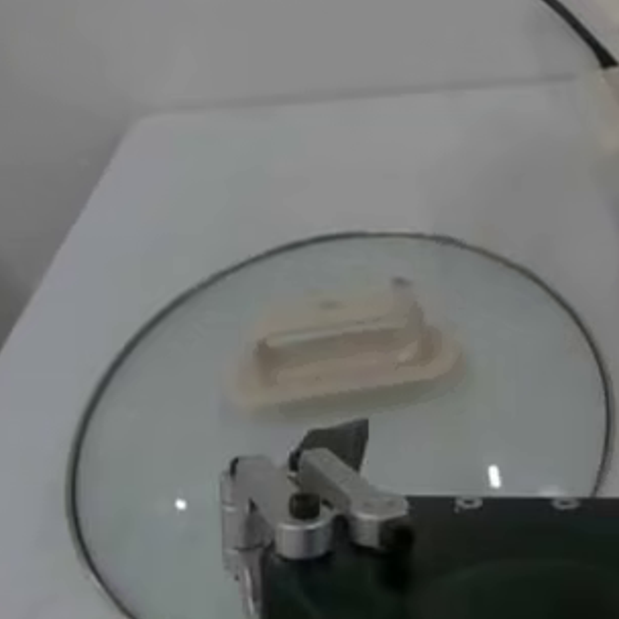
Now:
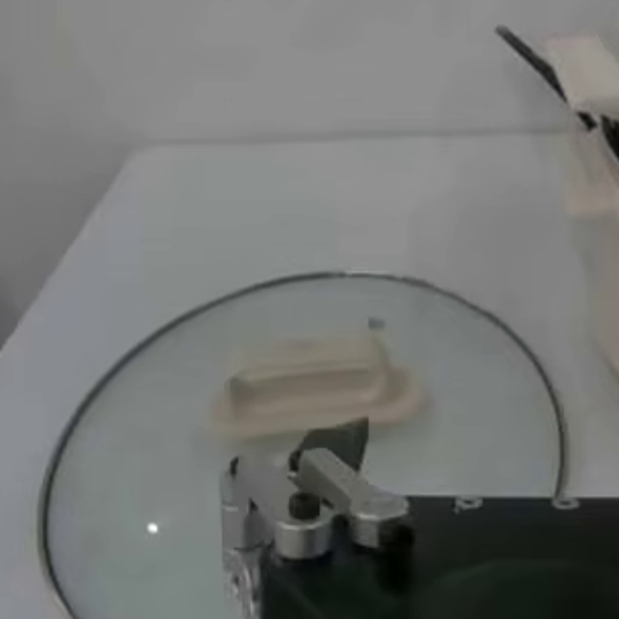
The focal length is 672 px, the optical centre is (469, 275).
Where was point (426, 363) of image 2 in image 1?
[458, 320]
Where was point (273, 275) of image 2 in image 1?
[291, 239]
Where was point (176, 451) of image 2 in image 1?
[203, 421]
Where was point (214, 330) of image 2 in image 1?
[234, 297]
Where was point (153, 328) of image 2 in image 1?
[170, 298]
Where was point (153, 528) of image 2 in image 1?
[181, 504]
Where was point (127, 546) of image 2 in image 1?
[156, 524]
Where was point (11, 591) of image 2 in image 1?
[43, 572]
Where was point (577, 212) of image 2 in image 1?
[616, 148]
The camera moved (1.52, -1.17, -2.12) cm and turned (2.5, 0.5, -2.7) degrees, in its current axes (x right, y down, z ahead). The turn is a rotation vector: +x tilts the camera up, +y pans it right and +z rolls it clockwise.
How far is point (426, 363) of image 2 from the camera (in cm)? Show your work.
In image 1: (458, 320)
Lens distortion: small
With the camera's turn undone = (458, 320) rotated by (-2.5, -0.5, 2.7) degrees = (449, 349)
Disparity in x = 449 - 426 = 23 px
Pixels from centre = 449 - 469 = -20 px
Depth = (focal length · move right - pixels from centre · move ahead) / disparity = (672 · 1.52 - (-20) · (-2.12)) / 23 = (1021.44 - 42.4) / 23 = 979.04 / 23 = 42.6 cm
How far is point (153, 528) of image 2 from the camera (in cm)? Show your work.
In image 1: (181, 504)
Lens distortion: small
With the camera's turn undone = (181, 504) rotated by (-2.5, -0.5, 2.7) degrees = (158, 524)
Disparity in x = 158 - 153 = 5 px, too small to triangulate
Depth by eye ≈ 33.4 cm
